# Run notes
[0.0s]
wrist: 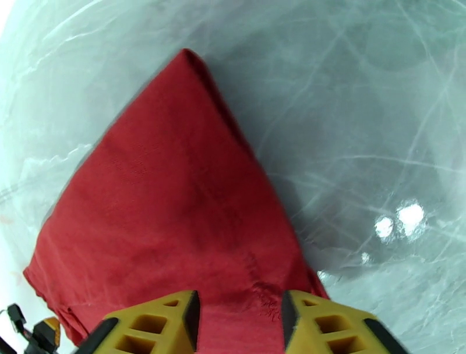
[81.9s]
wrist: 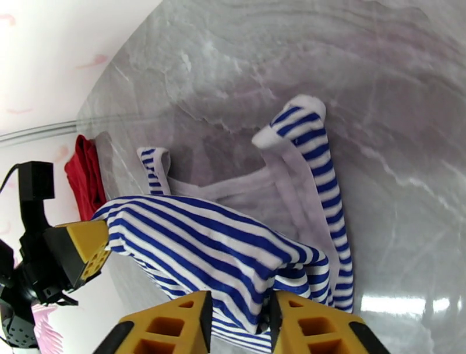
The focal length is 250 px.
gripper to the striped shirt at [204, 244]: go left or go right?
Left.
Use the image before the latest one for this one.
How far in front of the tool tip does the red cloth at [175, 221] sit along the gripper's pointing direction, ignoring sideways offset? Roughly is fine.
3 cm.
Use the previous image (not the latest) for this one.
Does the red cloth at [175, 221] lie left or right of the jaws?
Left.
